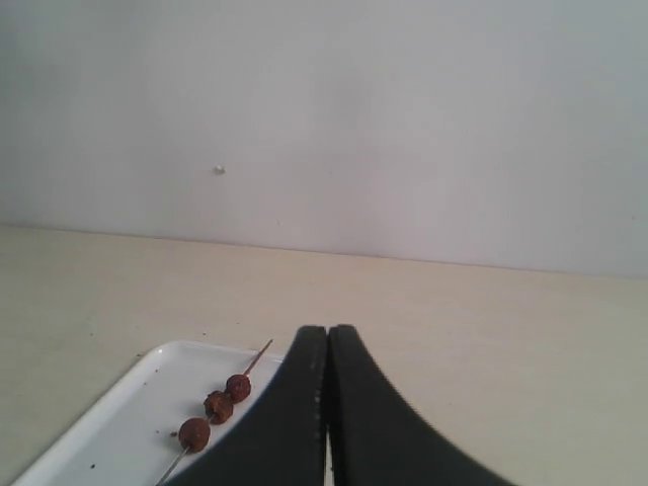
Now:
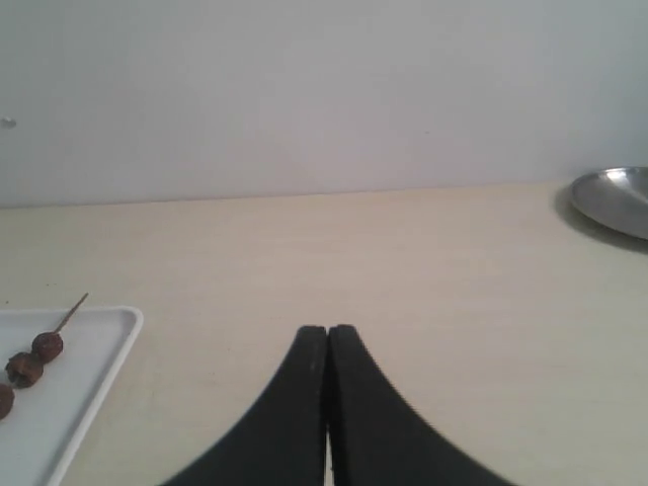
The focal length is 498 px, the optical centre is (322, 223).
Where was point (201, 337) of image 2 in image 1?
hidden
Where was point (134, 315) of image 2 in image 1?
hidden
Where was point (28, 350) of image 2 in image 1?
[222, 389]
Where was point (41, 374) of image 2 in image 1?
[230, 413]
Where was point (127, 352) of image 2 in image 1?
hidden
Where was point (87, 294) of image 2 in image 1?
[272, 340]
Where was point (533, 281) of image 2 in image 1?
out of view
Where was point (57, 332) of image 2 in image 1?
[246, 375]
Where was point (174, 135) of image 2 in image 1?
[357, 193]
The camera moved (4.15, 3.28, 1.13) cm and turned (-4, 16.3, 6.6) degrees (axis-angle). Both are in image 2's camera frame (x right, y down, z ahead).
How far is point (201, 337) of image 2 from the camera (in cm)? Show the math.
Same point in image 1: hidden, so can't triangulate
Depth ≈ 44.4 cm
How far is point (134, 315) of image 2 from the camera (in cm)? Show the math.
Same point in image 1: hidden, so can't triangulate
Depth ≈ 46.8 cm
